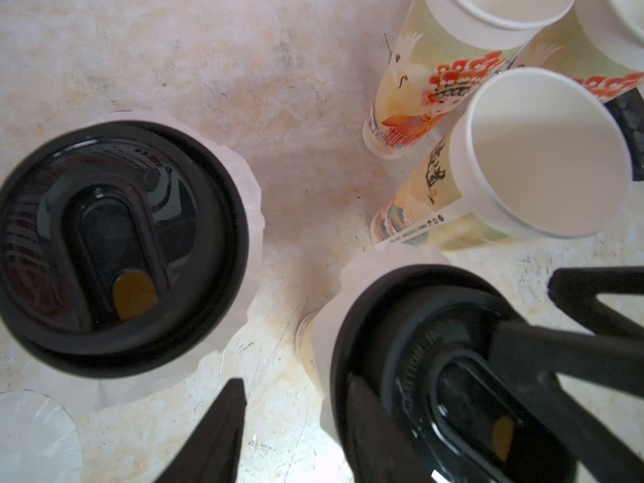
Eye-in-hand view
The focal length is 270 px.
Question: Which side of the jaws is the cup on in the picture, left or right?
A: right
B: left
Answer: A: right

Question: So to get the black lid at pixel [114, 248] to the cup, are we moving it closer to the camera or farther from the camera?
A: closer
B: farther
Answer: B: farther

Question: From the camera's perspective, does the hand sit right or left of the black lid?
A: left
B: right
Answer: B: right

Question: Should the black lid go down or up in the frame in order to reach the cup?
A: down
B: up
Answer: B: up

